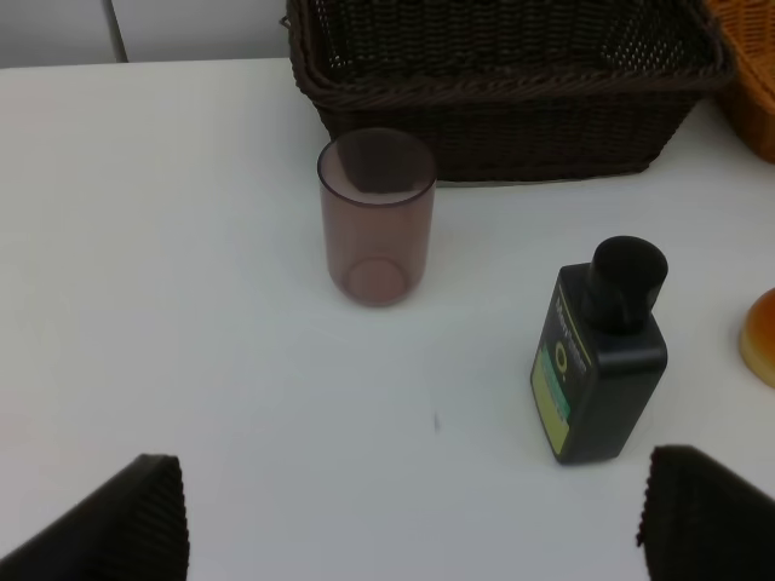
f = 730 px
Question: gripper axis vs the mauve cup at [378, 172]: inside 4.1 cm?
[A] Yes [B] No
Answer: [A]

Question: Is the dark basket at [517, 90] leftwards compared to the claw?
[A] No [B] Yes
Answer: [A]

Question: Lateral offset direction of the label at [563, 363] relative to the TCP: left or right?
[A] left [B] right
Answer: [B]

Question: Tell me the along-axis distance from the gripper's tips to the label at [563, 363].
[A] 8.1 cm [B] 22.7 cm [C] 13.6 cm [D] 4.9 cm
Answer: [B]

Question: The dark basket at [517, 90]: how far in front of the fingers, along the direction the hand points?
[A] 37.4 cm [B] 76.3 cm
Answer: [A]

